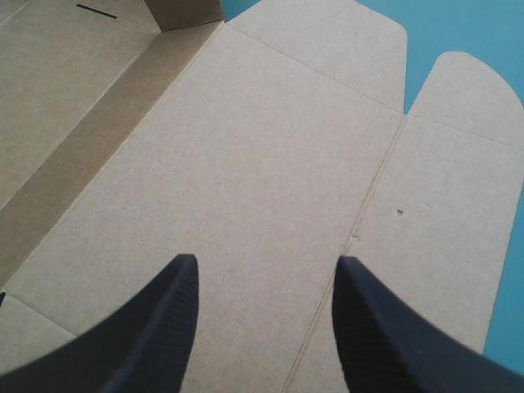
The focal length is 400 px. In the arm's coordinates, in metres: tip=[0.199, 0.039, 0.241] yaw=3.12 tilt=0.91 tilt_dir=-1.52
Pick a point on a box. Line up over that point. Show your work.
Box: pixel (246, 164)
Where the gripper would land: (282, 359)
Error right in the picture ≈ -0.028 m
Error up in the picture ≈ 0.146 m
Picture right, in the arm's axes = (cos(yaw), sin(yaw)) = (cos(3.12), sin(3.12)) = (-1.000, 0.022)
Picture up, in the arm's axes = (-sin(yaw), cos(yaw)) = (-0.022, -1.000)
Move = error right × picture right + error up × picture up = -0.028 × (-1.000, 0.022) + 0.146 × (-0.022, -1.000) = (0.025, -0.147) m
New position = tip + move = (0.199, 0.039) + (0.025, -0.147) = (0.224, -0.108) m
Length of the move = √(0.025² + (-0.147)²) = 0.149 m
Lined up already (within 0.02 m)? 0.149 ≥ 0.02, so no
